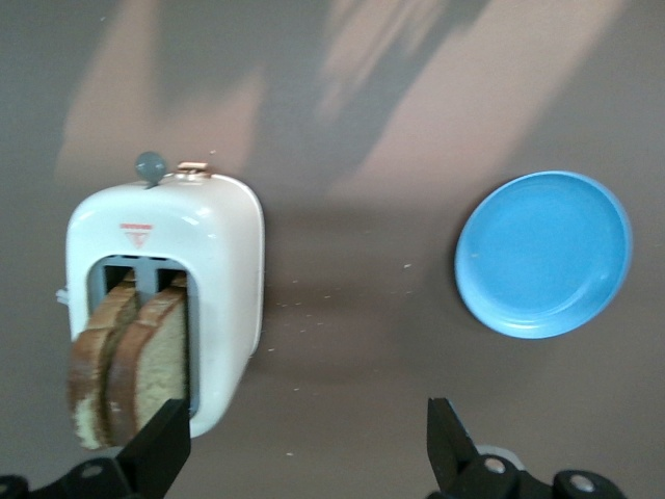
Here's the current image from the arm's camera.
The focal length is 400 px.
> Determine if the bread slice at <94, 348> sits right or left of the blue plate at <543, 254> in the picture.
Left.
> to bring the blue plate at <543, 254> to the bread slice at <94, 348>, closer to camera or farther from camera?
Closer.
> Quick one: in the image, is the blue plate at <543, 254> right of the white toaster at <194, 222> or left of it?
Right.
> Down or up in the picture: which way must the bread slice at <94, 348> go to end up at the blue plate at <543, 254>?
Up.
